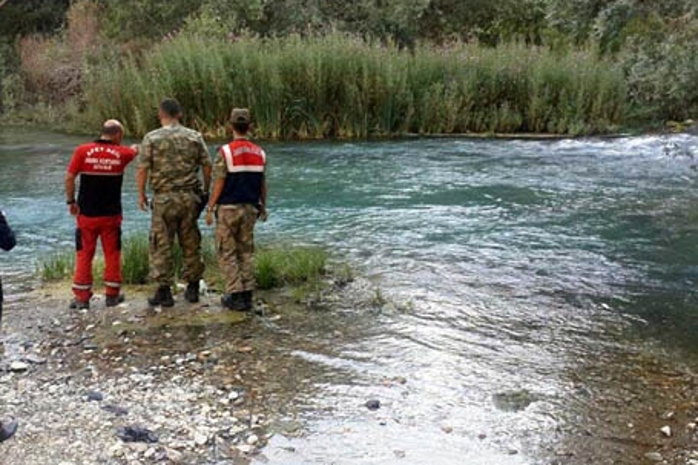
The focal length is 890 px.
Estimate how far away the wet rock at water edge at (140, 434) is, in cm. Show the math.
Edge pixels: (117, 434), (157, 435)
Physical span ≈ 24.9 cm
Span in pixels = sqrt((157 - 117)^2 + (435 - 434)^2) = 40 px
Depth = focal length * physical span / span in pixels = 890 * 24.9 / 40 = 554.0 cm
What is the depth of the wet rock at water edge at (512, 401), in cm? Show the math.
Edge pixels: (492, 401), (537, 398)
Physical span ≈ 31.4 cm
Span in pixels = sqrt((537 - 492)^2 + (401 - 398)^2) = 45 px
Depth = focal length * physical span / span in pixels = 890 * 31.4 / 45 = 621.0 cm
